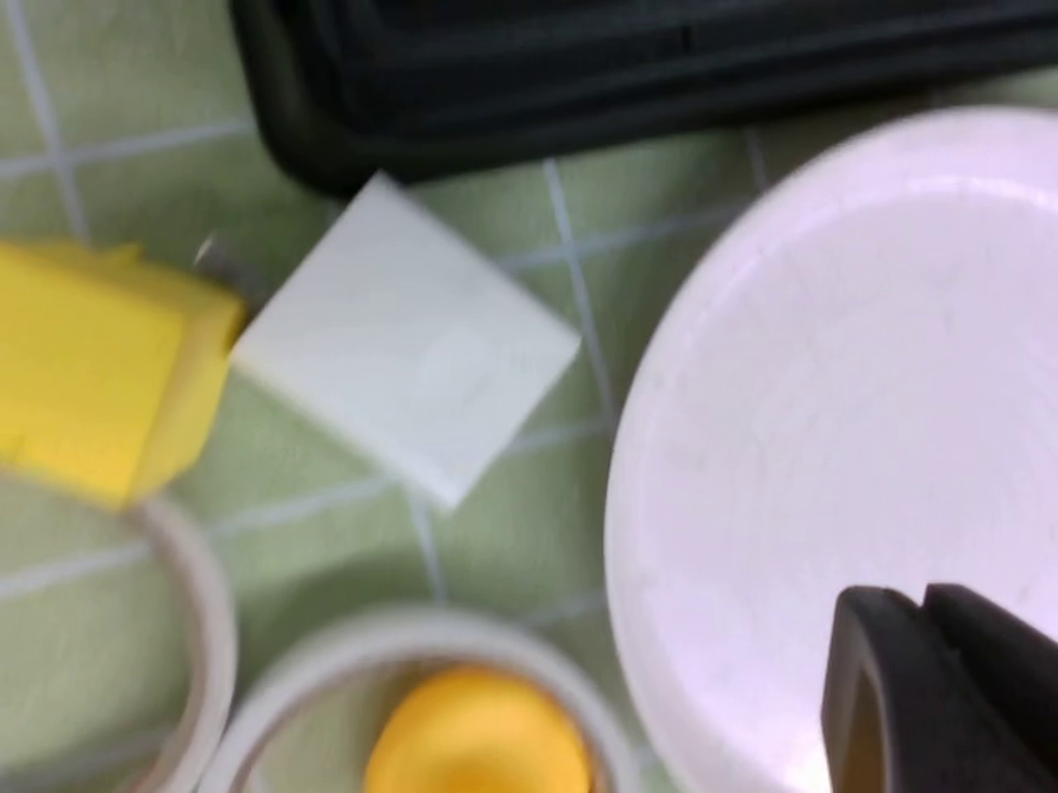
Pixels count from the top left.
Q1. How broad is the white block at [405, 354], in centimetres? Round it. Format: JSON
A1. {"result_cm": 6}

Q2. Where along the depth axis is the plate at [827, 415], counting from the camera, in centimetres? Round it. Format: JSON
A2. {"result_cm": 26}

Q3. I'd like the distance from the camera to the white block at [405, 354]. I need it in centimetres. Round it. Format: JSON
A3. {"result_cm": 22}

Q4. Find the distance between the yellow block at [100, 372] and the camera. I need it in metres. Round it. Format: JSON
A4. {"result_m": 0.18}

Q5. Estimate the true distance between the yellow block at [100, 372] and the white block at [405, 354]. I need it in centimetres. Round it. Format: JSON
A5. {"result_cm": 6}

